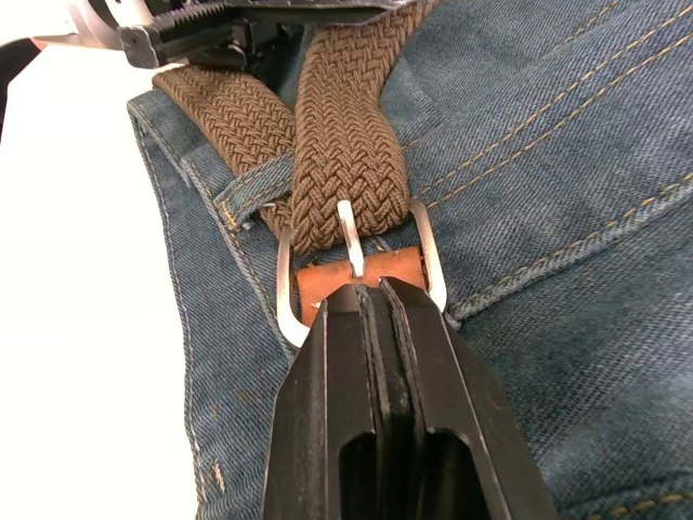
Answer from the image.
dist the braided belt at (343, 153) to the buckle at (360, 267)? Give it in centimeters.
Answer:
3.4 cm.
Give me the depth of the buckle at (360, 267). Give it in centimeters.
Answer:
10.6 cm.
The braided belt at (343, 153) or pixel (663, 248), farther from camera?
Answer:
The braided belt at (343, 153).
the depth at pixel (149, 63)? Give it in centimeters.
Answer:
13.6 cm.
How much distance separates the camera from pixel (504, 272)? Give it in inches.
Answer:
4.1 in.
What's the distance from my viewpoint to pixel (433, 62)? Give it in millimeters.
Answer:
158 mm.
